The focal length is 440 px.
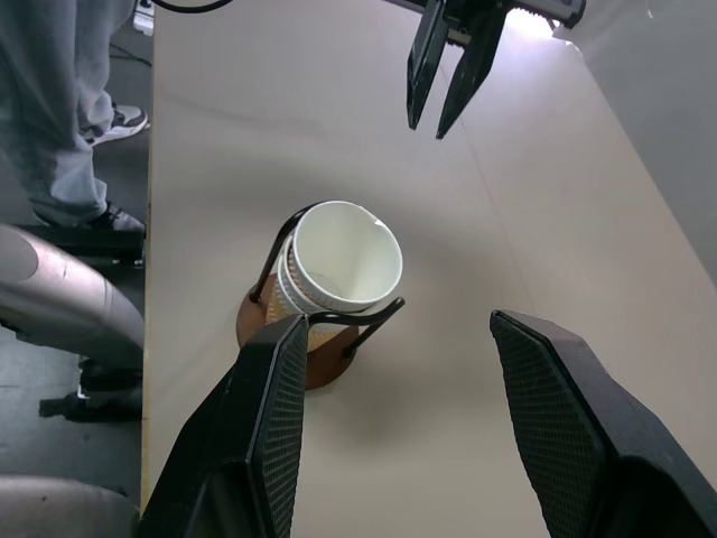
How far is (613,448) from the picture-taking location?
0.06 metres

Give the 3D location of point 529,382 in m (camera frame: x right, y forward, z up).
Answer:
(0.033, 0.083, -0.021)

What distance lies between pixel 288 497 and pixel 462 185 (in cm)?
50.9

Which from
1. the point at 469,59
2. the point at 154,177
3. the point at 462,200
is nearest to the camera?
the point at 469,59

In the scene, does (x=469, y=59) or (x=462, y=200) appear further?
(x=462, y=200)

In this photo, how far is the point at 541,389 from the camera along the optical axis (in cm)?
7.8

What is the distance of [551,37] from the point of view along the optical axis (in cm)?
87.7

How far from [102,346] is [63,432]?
0.48 meters

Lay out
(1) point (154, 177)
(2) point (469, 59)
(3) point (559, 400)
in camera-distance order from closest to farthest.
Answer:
(3) point (559, 400) < (2) point (469, 59) < (1) point (154, 177)

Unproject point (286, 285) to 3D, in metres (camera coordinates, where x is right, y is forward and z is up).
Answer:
(-0.043, 0.277, -0.009)

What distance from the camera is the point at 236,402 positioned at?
68 millimetres

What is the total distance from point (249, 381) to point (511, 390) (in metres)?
0.06

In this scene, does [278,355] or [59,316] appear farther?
[59,316]

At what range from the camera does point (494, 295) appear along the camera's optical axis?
462mm

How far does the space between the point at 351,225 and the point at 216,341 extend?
13.9 cm

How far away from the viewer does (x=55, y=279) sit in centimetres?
45.5

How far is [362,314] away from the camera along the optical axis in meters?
0.27

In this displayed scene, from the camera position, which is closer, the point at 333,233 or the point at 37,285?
the point at 333,233

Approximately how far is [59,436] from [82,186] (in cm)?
51.4

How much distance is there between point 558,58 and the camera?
84.3 cm

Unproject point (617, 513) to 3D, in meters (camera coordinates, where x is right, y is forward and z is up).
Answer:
(0.037, 0.062, -0.034)

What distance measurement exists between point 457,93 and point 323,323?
157 millimetres

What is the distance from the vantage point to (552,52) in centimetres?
85.0
